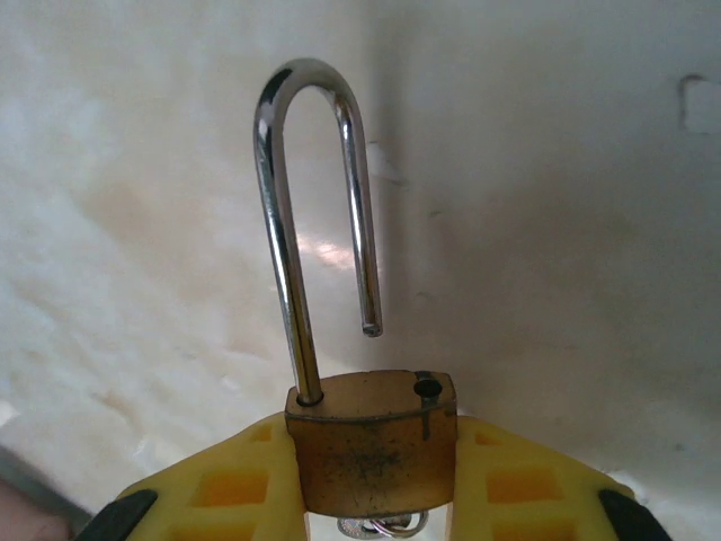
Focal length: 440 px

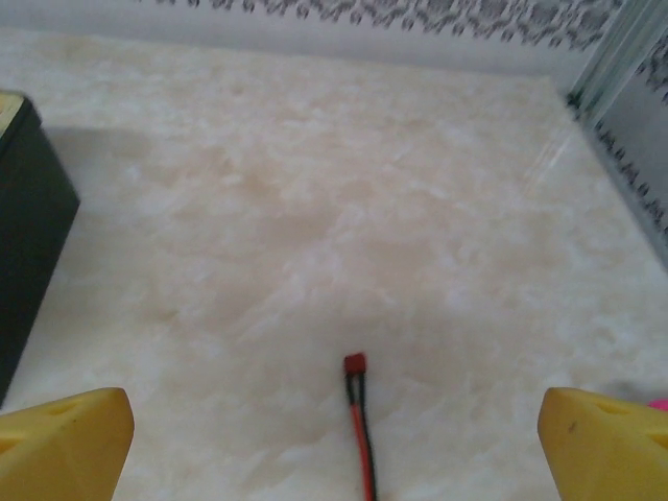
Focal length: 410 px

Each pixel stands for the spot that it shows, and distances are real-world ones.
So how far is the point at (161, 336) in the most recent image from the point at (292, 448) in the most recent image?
About 4.1 inches.
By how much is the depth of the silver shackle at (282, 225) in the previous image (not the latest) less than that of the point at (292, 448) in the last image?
6.2 inches.
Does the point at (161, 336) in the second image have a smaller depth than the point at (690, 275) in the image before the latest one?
No.
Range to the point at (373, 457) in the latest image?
About 8.4 inches.
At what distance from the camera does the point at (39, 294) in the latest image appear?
About 10.0 inches.
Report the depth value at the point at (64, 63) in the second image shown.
About 16.4 inches.
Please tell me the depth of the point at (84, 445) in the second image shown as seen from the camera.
About 3.0 inches.
